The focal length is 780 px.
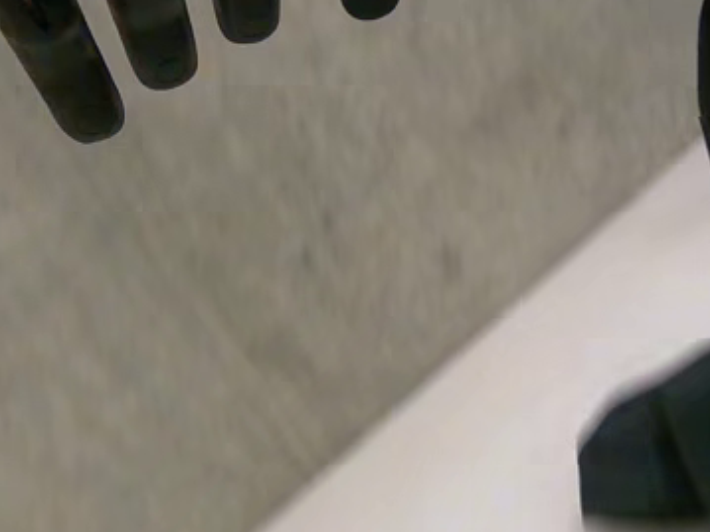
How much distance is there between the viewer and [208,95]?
2.100 ft

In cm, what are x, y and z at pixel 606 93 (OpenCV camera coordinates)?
(26.5, -18.1, 81.6)

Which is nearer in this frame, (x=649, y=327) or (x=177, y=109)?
(x=649, y=327)

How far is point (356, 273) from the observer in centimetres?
67.1

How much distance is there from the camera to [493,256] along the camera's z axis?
28.73 inches

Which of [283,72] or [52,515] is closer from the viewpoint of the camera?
[52,515]

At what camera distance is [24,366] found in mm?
557

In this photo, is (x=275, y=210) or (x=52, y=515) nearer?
(x=52, y=515)

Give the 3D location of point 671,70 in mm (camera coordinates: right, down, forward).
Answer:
(354, -219, 861)

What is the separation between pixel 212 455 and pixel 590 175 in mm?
468

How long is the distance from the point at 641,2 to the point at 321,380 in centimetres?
55.8

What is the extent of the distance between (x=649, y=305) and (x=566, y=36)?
15.28 inches

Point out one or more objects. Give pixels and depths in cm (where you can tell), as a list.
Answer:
- dark garment (683, 451)
- wall (62, 428): 56.0 cm

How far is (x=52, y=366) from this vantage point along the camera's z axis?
1.849 ft

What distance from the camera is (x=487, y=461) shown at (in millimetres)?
459

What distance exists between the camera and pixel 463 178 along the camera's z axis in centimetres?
72.8

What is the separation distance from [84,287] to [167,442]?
0.13 metres

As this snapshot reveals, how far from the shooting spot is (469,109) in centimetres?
74.2
